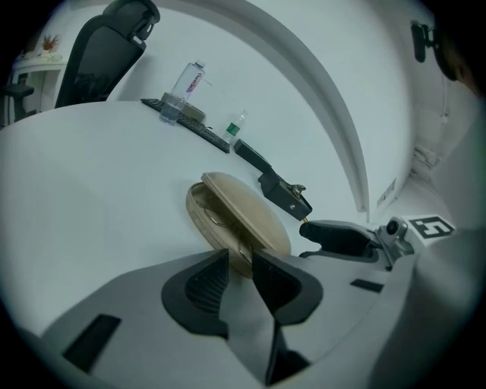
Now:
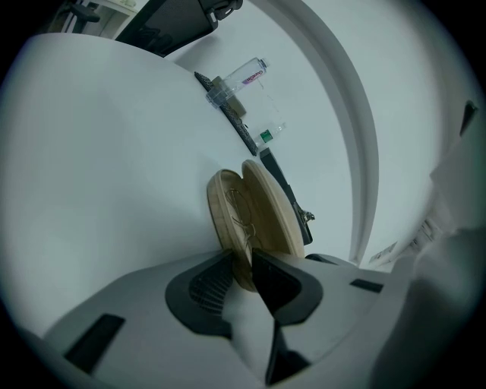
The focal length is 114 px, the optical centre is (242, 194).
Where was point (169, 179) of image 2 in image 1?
[150, 210]
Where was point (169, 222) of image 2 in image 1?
[163, 245]
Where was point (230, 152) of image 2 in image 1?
[201, 159]
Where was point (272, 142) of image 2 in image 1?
[240, 132]
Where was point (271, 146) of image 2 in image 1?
[241, 136]
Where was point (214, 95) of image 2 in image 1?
[167, 112]
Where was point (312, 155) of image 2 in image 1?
[283, 130]
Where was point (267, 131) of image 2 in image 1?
[232, 124]
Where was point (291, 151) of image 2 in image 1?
[262, 134]
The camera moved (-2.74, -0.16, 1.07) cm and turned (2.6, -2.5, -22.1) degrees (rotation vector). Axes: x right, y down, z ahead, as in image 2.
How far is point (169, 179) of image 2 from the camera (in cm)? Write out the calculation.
Match in image 1: (150, 210)
Lens distortion: too large to triangulate
Depth by eye ≈ 10.3 cm
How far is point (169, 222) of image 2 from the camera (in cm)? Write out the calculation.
Match in image 1: (163, 245)
Lens distortion: too large to triangulate
Depth by eye ≈ 8.6 cm
